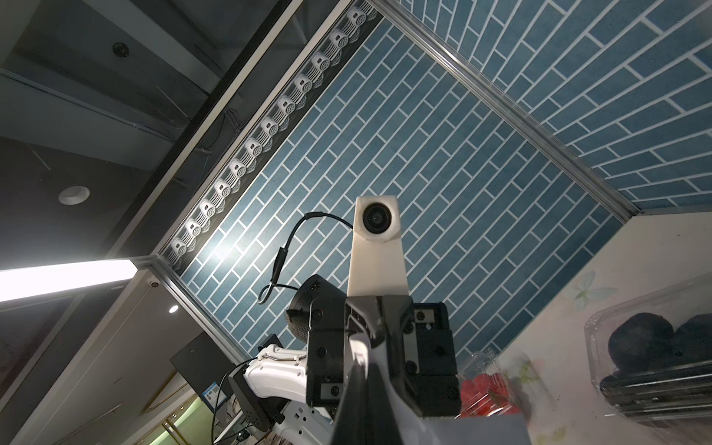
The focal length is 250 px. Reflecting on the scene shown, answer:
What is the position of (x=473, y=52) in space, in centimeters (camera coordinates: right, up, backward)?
(29.0, 42.3, -63.7)

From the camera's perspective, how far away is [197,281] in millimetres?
803

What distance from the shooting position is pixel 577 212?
0.665 m

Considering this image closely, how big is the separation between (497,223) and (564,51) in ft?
1.209

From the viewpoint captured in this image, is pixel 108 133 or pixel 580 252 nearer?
pixel 580 252

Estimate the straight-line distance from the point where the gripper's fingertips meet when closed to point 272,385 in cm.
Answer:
33.9

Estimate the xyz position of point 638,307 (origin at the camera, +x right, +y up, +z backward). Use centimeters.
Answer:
(39.6, -10.2, -35.4)

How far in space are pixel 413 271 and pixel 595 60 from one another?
0.548 m

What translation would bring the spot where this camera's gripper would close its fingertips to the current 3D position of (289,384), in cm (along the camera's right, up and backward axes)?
(-9.8, -15.0, -25.4)

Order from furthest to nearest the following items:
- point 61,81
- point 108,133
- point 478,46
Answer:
point 108,133 → point 61,81 → point 478,46

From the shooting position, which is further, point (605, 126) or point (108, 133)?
point (108, 133)

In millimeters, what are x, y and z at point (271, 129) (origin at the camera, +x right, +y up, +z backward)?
(-266, 285, -756)

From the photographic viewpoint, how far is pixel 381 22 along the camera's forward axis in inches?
28.21

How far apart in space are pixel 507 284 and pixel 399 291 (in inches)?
24.96

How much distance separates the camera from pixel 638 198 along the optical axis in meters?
0.595

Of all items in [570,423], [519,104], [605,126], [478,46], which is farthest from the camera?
[519,104]

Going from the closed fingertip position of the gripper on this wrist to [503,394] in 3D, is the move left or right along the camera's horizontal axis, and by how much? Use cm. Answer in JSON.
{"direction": "right", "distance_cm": 26.5}

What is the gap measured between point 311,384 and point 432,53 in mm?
793

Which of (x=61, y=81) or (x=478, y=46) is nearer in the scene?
(x=478, y=46)

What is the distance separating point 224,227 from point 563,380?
2.965 feet

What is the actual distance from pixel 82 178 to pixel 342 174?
219.2cm

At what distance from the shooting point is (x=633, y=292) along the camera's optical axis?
470 mm

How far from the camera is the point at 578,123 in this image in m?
0.569

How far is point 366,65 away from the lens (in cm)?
72.3

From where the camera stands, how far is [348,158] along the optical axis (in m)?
0.735

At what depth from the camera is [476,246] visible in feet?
2.291

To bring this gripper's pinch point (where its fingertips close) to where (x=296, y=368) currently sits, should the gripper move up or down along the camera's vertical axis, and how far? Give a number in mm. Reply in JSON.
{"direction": "down", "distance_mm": 127}
